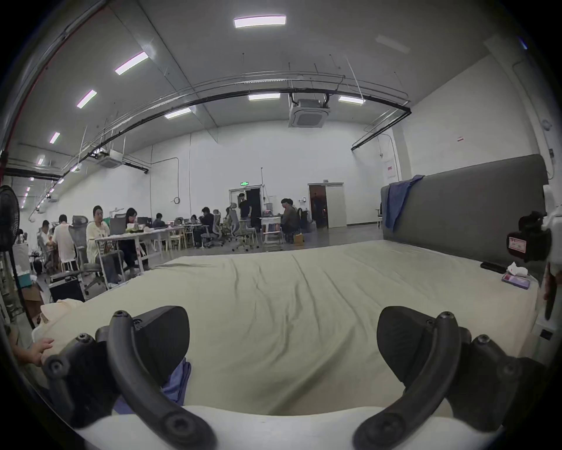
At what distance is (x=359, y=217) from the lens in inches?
291.55

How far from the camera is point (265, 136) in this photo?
6952 millimetres

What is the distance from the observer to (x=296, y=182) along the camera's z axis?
7.161 meters

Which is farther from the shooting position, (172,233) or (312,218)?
(312,218)

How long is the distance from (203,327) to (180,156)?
8741 millimetres

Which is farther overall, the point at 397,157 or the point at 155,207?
the point at 155,207

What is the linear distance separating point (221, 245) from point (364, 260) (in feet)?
14.899

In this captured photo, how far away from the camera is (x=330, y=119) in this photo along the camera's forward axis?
6906 mm

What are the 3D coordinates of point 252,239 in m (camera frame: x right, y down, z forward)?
(-0.773, 0.376, 4.360)

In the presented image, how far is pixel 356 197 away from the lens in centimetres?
733.2

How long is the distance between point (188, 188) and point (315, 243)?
6.180 meters

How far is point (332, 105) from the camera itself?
568.3cm

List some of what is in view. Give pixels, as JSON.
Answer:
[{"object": "blue shirt", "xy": [178, 380]}]

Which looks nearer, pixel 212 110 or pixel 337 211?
pixel 212 110

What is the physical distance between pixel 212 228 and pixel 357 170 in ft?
22.366

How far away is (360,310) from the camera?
43.6cm

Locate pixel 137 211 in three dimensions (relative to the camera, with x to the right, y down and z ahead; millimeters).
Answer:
(-7708, -761, 6747)

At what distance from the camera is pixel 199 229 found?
15.368ft
